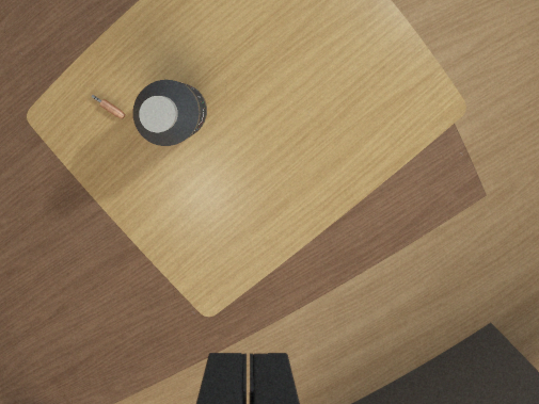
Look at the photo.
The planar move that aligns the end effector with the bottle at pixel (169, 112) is 64 mm left and 65 mm up.
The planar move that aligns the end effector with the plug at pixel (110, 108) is 149 mm left and 68 mm up.
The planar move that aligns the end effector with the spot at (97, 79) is 166 mm left and 101 mm up.
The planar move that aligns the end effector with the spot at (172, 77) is 82 mm left and 100 mm up.
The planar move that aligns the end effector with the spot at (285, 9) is 39 mm right and 174 mm up.
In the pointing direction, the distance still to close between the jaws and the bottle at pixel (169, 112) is 257 mm.
